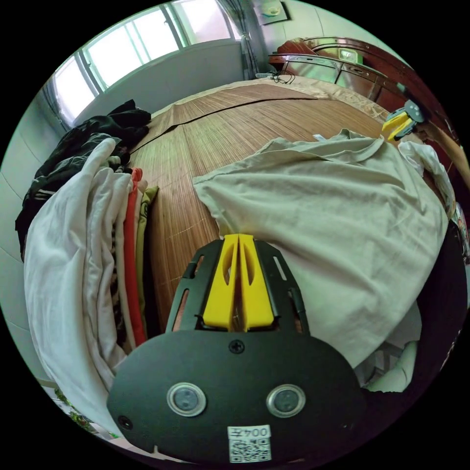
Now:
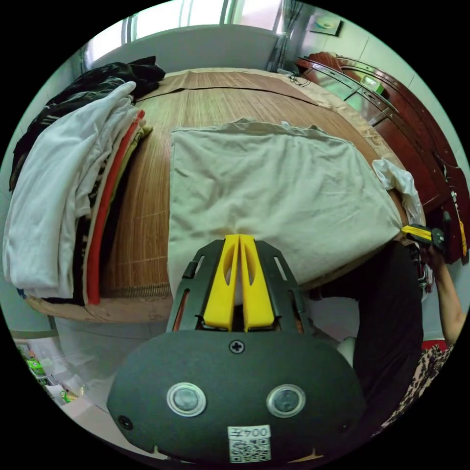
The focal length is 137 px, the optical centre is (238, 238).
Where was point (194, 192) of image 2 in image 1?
hidden
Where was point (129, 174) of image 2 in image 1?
[151, 262]
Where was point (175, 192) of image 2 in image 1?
hidden
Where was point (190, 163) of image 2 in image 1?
hidden
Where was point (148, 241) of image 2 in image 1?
hidden
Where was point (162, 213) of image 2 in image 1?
hidden
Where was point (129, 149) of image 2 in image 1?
[138, 230]
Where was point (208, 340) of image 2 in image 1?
on the gripper
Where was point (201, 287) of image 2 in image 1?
on the gripper
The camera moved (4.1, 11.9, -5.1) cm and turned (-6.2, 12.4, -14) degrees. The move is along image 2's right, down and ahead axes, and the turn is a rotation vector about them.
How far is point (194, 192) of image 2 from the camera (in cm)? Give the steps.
Match in image 1: hidden, so can't triangulate
Estimated depth: about 21.0 cm
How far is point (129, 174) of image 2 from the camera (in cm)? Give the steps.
Match in image 1: (151, 262)
Lens distortion: too large to triangulate
Estimated depth: about 22.7 cm
